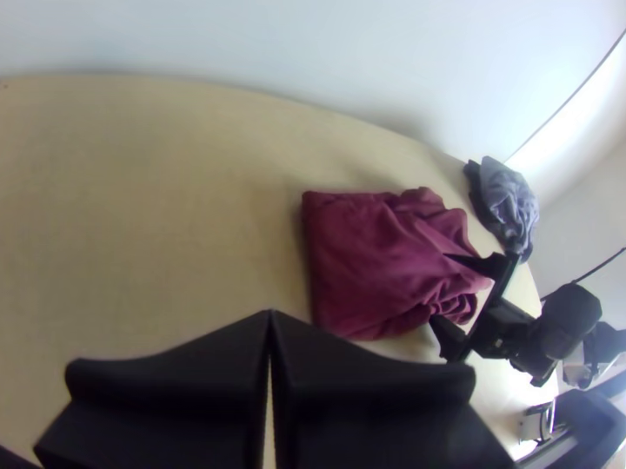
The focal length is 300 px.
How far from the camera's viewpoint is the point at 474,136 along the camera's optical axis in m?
0.868

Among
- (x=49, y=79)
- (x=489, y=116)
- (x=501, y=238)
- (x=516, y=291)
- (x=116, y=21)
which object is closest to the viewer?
(x=49, y=79)

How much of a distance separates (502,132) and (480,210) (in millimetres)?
475

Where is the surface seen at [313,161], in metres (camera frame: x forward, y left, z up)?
(0.437, -0.002, 0.107)

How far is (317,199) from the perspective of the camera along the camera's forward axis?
349mm

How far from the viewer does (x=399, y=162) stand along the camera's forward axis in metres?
0.564

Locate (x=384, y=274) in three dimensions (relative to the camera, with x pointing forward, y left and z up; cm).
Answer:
(34.7, -8.6, -4.7)

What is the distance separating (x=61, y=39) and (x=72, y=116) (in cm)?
25.1

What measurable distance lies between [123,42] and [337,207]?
1.593 feet

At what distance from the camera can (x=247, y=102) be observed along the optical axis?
44.4 centimetres

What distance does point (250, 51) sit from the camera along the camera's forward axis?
49.3 cm

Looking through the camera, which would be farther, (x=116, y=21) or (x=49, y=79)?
(x=116, y=21)

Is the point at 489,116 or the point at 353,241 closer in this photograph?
the point at 353,241

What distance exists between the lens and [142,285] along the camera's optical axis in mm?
238

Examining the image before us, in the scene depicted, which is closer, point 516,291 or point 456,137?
point 516,291

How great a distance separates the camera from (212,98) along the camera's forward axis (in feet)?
1.353

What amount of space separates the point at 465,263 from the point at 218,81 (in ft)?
1.815

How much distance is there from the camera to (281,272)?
0.316 meters

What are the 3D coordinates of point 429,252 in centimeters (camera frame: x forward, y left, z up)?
(38.6, -16.0, -2.3)

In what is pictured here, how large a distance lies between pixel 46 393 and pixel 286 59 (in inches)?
25.31

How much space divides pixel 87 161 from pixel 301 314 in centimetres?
29.7

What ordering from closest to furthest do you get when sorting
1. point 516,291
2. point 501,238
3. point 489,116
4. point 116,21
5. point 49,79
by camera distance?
point 49,79 → point 116,21 → point 516,291 → point 501,238 → point 489,116

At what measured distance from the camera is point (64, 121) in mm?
269
